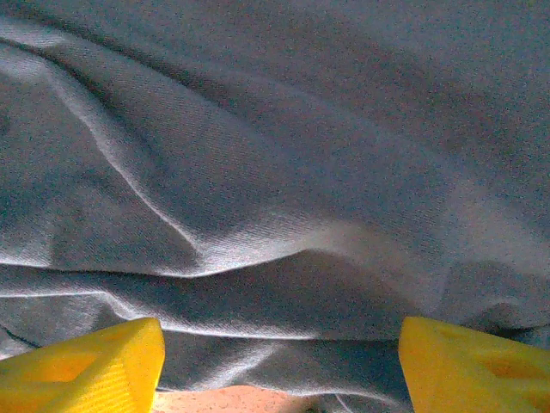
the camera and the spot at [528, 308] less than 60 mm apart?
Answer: no
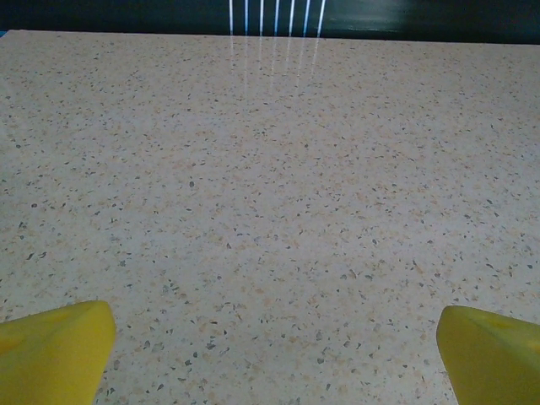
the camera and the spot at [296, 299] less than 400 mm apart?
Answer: yes
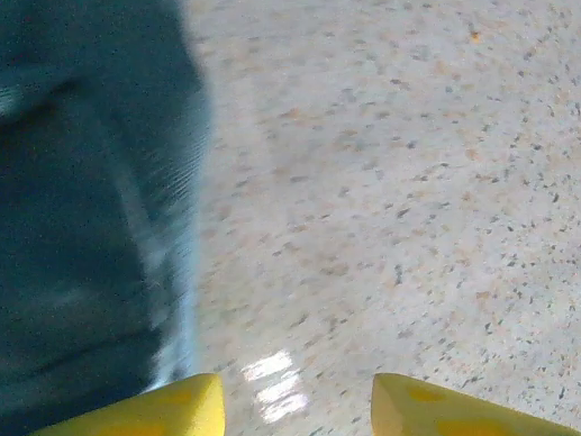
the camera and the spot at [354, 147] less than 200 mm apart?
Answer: yes
